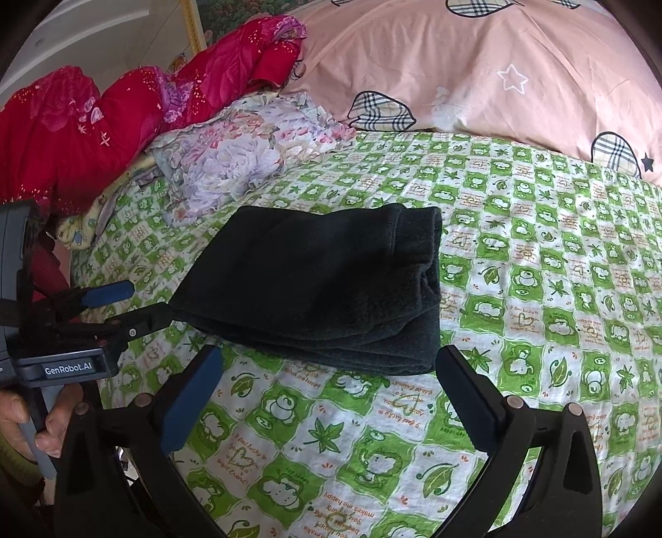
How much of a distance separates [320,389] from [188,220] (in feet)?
1.379

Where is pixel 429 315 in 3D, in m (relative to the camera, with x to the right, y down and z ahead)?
(0.067, 0.028, 0.157)

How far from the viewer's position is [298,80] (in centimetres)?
52.9

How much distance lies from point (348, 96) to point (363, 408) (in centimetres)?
62.4

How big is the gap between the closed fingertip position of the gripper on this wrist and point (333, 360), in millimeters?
59

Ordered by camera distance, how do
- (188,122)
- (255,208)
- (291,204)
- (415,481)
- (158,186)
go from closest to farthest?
(415,481) → (255,208) → (291,204) → (188,122) → (158,186)

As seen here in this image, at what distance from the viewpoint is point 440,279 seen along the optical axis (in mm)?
229

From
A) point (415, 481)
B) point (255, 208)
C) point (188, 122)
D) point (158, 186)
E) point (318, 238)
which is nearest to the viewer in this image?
point (415, 481)

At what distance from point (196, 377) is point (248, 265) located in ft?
0.468

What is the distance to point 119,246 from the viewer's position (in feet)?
1.298

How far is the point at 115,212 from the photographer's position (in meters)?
0.410

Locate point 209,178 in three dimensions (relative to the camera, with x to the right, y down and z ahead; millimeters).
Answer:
(-242, -191, 453)

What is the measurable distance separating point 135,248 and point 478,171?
64.8cm

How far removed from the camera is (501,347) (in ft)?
0.531

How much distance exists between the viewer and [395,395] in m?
0.160

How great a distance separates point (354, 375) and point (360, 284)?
71mm

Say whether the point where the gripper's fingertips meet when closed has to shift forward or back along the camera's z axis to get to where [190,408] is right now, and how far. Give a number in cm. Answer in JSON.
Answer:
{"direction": "back", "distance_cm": 5.8}

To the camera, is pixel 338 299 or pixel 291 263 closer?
pixel 338 299

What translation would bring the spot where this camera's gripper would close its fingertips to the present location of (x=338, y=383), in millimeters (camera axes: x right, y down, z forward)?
(6, 45, 47)

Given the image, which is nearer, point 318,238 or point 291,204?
point 318,238

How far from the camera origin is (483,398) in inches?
2.64

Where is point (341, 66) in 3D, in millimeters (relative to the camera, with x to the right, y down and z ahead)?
(31, -484, 453)

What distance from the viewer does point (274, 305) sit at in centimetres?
17.5

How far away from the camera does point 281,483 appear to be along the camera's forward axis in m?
0.122

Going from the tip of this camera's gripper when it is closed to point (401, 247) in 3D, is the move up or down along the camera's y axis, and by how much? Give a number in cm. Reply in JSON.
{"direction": "up", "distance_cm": 5.5}

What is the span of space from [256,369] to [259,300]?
2.47 inches

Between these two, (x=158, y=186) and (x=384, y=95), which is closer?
(x=384, y=95)
